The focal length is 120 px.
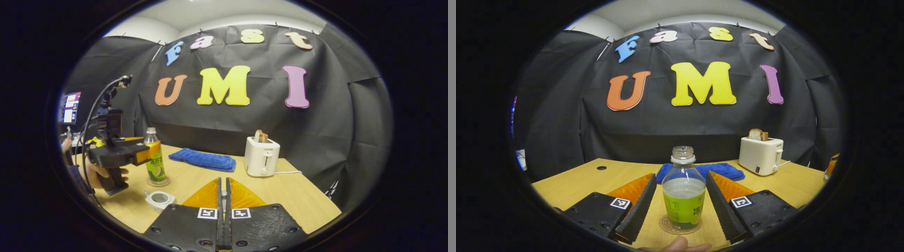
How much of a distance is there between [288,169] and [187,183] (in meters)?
0.458

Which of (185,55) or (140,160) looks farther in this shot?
(185,55)

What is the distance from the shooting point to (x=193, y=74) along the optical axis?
2.418ft

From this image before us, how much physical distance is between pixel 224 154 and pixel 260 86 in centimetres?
51.2

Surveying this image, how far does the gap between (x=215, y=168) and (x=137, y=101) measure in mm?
1047

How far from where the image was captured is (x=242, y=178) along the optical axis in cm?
40.5

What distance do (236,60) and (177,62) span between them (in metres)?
0.556

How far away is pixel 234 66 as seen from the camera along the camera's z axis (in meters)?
0.648

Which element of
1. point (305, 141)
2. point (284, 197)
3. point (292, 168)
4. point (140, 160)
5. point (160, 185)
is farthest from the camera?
point (305, 141)

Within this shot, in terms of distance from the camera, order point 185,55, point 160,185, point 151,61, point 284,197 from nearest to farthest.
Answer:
point 284,197 → point 160,185 → point 185,55 → point 151,61

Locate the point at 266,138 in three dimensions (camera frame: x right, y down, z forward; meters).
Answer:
(0.181, 0.050, 0.469)

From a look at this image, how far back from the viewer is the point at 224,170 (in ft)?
1.530

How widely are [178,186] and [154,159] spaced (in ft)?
0.448

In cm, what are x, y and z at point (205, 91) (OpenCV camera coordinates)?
(-12.7, -27.1, 69.6)

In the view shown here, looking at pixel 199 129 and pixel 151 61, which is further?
pixel 151 61

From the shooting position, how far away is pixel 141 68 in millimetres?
825

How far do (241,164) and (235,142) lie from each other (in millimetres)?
161

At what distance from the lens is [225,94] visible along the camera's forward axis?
2.160 feet

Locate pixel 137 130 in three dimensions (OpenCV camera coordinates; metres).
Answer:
(-0.832, 0.026, 0.837)

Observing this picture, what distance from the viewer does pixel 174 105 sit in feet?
2.478

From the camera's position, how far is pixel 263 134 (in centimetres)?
47.9

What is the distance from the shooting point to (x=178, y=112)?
0.742 m
